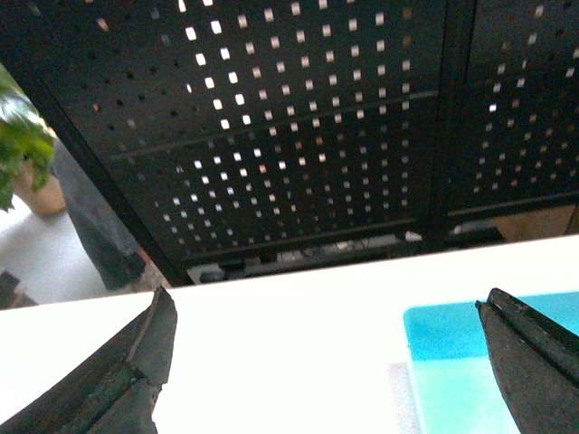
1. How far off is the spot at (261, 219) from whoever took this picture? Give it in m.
roughly 0.766 m
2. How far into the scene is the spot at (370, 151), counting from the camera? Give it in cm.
roughly 66.8 cm
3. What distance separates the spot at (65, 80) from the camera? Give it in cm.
roughly 54.8 cm
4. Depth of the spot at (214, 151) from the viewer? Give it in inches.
roughly 25.6 in
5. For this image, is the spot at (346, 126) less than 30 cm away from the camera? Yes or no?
no
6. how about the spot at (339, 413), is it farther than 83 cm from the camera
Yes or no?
no
